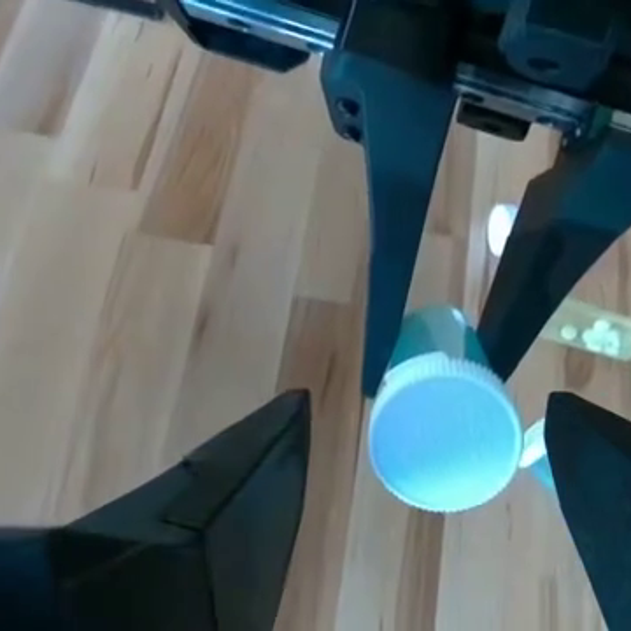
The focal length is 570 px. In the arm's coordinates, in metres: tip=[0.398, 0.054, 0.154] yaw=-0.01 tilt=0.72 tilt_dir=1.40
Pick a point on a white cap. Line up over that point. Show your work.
White cap: pixel (440, 435)
Going straight down, the gripper lands at: (440, 419)
Gap right in the image: about -0.003 m
Gap up in the image: about -0.005 m
Image right, in the arm's axes = (cos(yaw), sin(yaw)) = (cos(-0.01), sin(-0.01)) = (1.000, -0.010)
Image up, in the arm's axes = (-sin(yaw), cos(yaw)) = (0.010, 1.000)
Move = gap right * image right + gap up * image up = -0.003 * (1.000, -0.010) + (-0.005) * (0.010, 1.000) = (-0.003, -0.005) m
New position = tip + move = (0.398, 0.054) + (-0.003, -0.005) = (0.395, 0.049) m
Length of the move = sqrt((-0.003)^2 + (-0.005)^2) = 0.006 m
Lined up before the move (within 0.02 m)? 0.006 < 0.02, so yes
